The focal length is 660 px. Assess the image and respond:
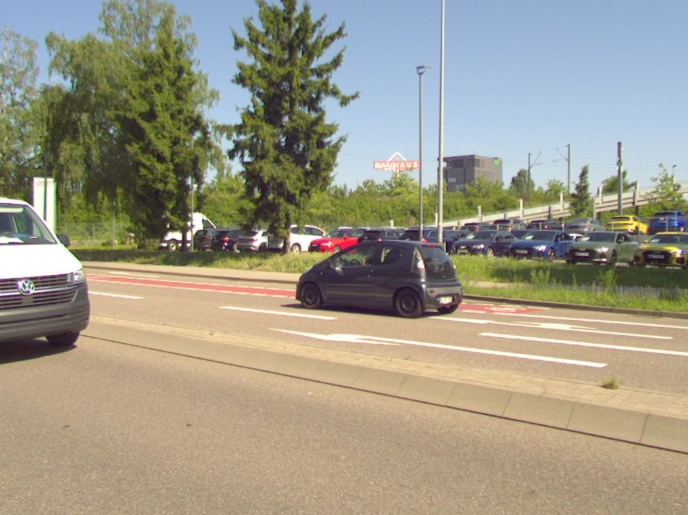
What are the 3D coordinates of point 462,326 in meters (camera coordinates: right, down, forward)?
(2.02, 1.13, 11.20)

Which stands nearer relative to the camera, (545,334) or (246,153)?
(545,334)

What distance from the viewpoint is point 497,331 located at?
35.1 ft

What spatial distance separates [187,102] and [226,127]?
7827mm

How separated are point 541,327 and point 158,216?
86.9ft

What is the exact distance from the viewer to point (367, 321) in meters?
11.8

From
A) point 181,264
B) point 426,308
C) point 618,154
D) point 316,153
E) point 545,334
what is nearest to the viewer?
point 545,334

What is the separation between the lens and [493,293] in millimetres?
11794

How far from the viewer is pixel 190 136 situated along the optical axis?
3439 centimetres

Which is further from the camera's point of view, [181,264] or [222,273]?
[181,264]

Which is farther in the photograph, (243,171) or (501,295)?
(243,171)

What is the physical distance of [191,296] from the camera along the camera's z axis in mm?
17215

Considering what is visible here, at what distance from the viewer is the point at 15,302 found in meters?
8.37

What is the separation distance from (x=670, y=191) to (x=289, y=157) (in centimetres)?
3324

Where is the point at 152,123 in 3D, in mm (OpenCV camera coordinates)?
(-9787, -6669, 33259)

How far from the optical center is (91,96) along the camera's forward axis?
121 feet

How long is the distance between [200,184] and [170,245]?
327 inches

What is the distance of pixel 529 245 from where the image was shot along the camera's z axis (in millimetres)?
26668

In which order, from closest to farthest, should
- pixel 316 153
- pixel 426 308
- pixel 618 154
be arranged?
pixel 426 308
pixel 316 153
pixel 618 154

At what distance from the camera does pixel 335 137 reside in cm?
2865

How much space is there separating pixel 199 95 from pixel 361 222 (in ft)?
129

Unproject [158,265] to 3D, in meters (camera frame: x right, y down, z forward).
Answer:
(-9.47, 0.38, 33.44)

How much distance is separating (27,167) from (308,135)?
3532cm
